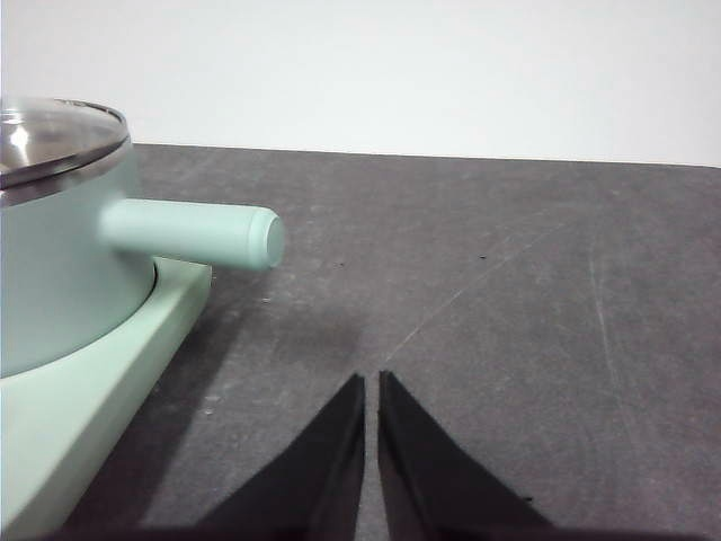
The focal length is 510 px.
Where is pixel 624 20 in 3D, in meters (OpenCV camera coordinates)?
(0.307, -0.299, 0.614)

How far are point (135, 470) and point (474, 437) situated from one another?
0.178m

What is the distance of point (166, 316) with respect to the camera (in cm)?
28.1

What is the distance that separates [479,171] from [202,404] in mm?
485

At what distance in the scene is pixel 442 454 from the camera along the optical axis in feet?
0.273

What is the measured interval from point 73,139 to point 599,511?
342mm

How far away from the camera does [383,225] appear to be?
51.6 centimetres

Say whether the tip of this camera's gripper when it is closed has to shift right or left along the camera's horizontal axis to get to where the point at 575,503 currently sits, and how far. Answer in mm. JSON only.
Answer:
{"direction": "right", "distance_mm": 99}

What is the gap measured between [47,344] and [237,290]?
173mm

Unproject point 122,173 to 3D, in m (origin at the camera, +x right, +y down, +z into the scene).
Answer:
(-0.123, -0.048, 0.255)

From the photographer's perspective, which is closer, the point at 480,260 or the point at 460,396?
the point at 460,396

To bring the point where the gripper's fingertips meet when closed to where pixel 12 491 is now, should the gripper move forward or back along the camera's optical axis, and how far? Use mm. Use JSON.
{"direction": "forward", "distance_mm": 59}

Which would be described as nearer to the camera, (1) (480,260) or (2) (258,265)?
(2) (258,265)

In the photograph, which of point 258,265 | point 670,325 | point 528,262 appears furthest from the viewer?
point 528,262

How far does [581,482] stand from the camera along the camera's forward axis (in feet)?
0.845

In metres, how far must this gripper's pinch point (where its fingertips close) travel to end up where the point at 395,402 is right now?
0.021

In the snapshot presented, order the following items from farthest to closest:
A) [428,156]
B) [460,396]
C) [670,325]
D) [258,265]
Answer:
[428,156], [670,325], [460,396], [258,265]

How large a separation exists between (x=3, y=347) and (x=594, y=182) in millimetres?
622

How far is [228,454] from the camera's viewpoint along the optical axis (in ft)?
0.879

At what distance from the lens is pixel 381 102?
0.687 m

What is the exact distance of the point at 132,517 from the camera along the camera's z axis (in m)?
0.236

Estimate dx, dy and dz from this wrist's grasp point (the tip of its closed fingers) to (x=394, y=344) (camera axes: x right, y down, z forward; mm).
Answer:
(17, 23, 228)

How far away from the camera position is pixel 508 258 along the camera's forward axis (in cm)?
46.1

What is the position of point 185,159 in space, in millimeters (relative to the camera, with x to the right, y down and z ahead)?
(-247, -147, 685)

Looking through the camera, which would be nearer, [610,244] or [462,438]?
[462,438]

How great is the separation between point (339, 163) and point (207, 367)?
41.4cm

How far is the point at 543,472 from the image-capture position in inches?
10.34
